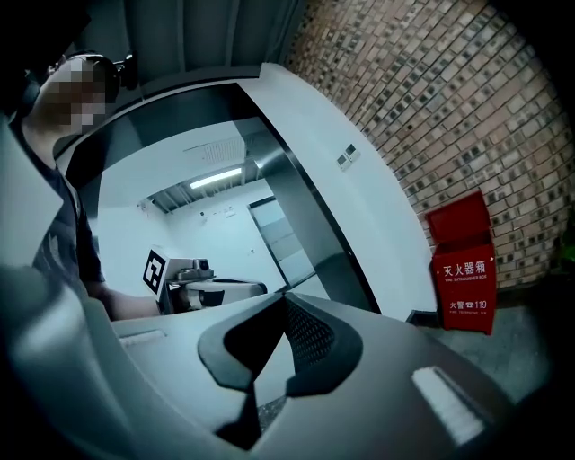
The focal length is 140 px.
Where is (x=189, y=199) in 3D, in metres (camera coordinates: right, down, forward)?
(-2.683, -0.753, 3.250)

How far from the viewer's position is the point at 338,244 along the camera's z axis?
670 mm

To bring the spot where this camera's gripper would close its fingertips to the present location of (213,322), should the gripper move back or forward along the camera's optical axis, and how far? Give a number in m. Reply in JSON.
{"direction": "back", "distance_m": 0.049}

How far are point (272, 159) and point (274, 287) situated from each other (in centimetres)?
313.0

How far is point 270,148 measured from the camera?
2.824 feet

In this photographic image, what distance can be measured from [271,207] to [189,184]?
2.31 meters

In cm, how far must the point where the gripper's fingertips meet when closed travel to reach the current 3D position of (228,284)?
9.4

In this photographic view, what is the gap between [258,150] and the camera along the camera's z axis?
3.445ft

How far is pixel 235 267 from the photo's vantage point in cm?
319.7

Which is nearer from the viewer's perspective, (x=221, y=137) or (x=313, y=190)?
(x=313, y=190)

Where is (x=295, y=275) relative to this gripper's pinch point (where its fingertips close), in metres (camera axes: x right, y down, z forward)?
(0.247, 1.266, 3.401)

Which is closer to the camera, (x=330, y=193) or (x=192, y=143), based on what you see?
(x=330, y=193)

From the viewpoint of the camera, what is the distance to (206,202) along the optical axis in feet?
11.53

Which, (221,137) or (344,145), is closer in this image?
(344,145)

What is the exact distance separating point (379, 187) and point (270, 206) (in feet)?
11.49

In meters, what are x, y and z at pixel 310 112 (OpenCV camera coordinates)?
(0.185, -0.866, 0.849)

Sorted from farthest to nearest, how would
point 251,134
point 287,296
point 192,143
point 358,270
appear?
1. point 192,143
2. point 251,134
3. point 358,270
4. point 287,296

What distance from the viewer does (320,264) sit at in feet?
3.02

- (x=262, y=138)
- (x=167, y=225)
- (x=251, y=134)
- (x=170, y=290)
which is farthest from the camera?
(x=167, y=225)

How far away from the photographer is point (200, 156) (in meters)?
1.70

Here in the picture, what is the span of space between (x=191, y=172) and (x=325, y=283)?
243.8cm

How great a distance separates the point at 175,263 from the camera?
0.16 metres

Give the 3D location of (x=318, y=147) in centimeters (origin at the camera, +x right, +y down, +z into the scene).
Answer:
(22.6, -55.0, 86.0)

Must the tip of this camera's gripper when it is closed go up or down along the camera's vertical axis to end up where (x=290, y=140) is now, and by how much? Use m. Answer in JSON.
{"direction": "up", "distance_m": 0.607}

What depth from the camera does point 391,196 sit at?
0.67 meters

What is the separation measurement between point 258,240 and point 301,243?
2.67 meters

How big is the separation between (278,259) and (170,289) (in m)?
3.49
